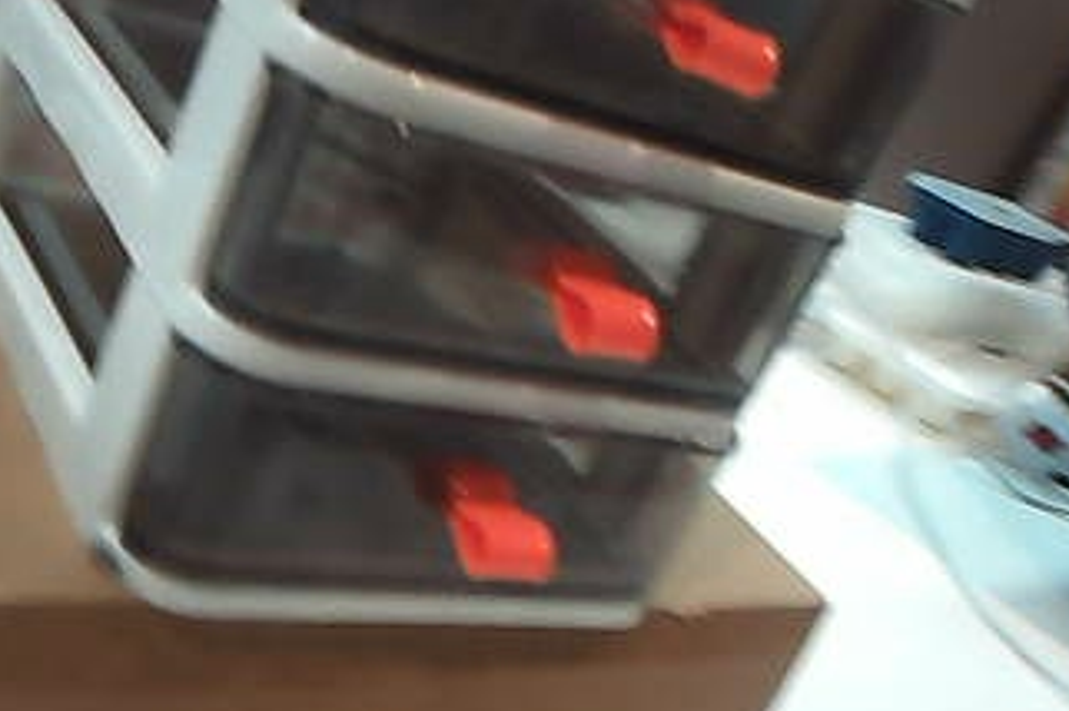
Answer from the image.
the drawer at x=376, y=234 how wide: 1.6 in
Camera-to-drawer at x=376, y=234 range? 10.5 in
